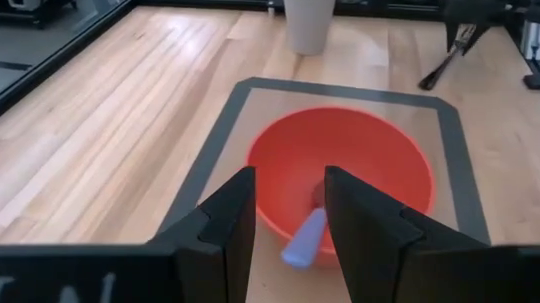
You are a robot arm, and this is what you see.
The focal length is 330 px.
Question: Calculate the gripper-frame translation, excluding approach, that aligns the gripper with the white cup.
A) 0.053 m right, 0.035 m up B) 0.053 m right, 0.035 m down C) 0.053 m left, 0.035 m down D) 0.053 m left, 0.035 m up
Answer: A

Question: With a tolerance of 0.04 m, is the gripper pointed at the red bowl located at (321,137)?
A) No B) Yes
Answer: A

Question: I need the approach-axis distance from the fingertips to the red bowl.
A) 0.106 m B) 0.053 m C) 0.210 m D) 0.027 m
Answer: C

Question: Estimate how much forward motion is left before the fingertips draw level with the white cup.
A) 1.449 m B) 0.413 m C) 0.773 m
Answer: B

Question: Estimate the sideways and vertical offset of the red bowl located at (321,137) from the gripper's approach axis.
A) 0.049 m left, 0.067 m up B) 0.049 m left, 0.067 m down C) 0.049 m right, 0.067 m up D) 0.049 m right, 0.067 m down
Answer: D

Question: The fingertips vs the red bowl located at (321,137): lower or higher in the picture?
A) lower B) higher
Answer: A

